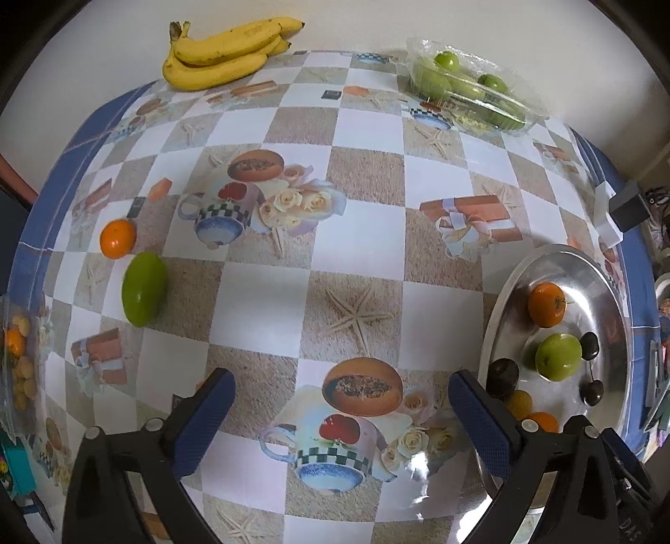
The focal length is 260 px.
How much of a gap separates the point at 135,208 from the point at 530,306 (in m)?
0.38

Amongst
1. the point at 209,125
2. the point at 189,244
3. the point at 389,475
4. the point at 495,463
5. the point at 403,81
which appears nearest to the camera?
the point at 495,463

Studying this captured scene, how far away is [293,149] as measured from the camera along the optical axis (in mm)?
207

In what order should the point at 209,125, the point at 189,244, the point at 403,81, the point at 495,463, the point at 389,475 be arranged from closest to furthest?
the point at 495,463 → the point at 389,475 → the point at 189,244 → the point at 209,125 → the point at 403,81

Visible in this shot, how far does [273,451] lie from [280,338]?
80mm

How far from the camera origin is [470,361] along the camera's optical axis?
167 millimetres

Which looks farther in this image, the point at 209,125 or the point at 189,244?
the point at 209,125

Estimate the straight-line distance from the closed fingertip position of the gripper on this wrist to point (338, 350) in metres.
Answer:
0.04

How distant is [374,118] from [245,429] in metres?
0.30

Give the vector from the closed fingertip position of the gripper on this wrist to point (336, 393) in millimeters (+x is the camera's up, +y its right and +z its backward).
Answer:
(-30, -1, -30)

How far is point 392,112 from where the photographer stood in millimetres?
225

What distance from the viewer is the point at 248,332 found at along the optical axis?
0.17 metres

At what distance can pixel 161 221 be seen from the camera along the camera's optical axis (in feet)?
0.62

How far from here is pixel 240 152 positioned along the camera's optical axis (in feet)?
0.68

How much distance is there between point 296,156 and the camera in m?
0.20

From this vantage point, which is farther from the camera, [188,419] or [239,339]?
[239,339]

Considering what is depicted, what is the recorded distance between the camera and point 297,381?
0.16 m

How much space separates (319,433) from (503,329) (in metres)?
0.16

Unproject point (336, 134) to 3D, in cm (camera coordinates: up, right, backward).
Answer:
(15.4, -0.2, -21.3)

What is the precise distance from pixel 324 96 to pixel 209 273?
0.23m

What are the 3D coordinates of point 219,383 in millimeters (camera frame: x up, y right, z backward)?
(-36, -49, -92)

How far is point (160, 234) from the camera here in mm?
185

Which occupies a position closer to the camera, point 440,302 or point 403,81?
point 440,302

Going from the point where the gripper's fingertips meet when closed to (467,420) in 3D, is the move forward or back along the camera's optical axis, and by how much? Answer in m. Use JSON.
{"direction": "back", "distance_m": 0.043}

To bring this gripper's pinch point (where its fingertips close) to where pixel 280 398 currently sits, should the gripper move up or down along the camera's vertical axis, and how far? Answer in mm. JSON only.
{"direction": "down", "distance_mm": 34}

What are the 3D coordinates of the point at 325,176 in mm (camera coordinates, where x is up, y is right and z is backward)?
(98, -12, -200)
